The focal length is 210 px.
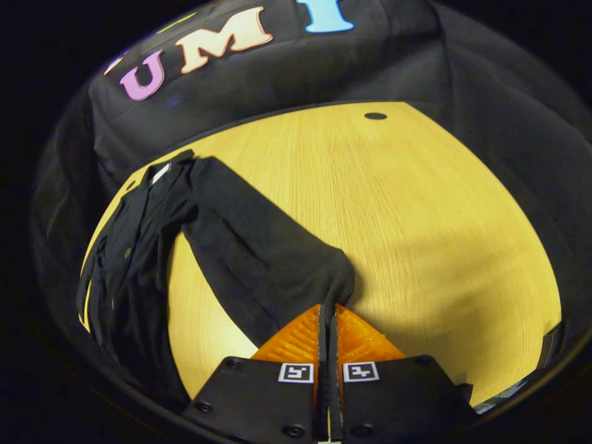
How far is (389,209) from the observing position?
22.4 centimetres

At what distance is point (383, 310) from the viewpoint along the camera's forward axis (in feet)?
0.512

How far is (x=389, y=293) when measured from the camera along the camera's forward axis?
165 millimetres

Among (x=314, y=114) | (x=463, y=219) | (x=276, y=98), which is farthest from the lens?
(x=276, y=98)

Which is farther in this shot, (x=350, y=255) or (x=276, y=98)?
(x=276, y=98)

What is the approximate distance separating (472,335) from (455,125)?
0.907m

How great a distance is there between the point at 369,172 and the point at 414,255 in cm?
14.9

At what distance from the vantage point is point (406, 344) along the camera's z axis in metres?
0.128

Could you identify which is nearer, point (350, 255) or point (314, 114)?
point (350, 255)

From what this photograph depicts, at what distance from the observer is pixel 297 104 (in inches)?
26.07

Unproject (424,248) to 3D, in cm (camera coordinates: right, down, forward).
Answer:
(13.4, 2.9, 18.3)

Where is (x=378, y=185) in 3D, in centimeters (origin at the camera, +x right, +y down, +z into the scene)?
(10.7, -5.6, 25.1)

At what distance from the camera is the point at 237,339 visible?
16.7 cm

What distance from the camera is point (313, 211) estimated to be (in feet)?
0.818

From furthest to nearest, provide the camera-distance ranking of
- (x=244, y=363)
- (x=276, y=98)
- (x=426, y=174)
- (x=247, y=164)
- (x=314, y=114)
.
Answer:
(x=276, y=98)
(x=314, y=114)
(x=247, y=164)
(x=426, y=174)
(x=244, y=363)

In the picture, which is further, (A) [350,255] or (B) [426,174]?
(B) [426,174]

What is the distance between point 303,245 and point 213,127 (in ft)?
2.618

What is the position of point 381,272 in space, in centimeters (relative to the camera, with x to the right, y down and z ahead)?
(8.3, 5.4, 18.0)

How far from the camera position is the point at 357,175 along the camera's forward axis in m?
0.272

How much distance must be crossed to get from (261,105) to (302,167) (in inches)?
22.01

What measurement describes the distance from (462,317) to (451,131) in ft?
2.969

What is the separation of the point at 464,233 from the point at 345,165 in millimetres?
197

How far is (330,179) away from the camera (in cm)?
27.9
